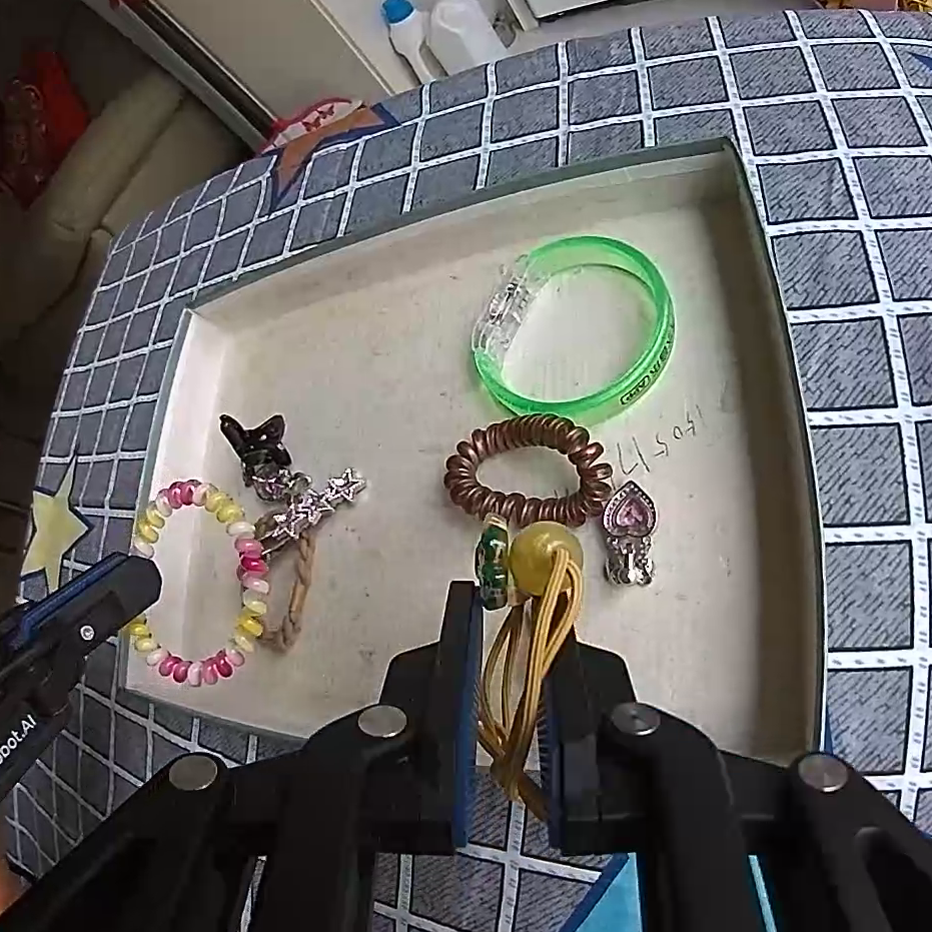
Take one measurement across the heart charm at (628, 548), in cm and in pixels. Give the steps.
Physical size ≈ 3.3 cm
Opposite edges: (628, 482), (628, 585)
Apparent size = 585 − 482 = 103 px
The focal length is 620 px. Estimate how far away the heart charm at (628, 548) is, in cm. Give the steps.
Depth = focal length × physical size / apparent size = 620 × 3.3 / 103 = 19.9 cm
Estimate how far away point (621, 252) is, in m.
0.218
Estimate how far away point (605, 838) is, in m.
0.062
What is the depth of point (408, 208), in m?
0.303
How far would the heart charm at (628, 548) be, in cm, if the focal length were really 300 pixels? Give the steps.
Depth = focal length × physical size / apparent size = 300 × 3.3 / 103 = 9.6 cm
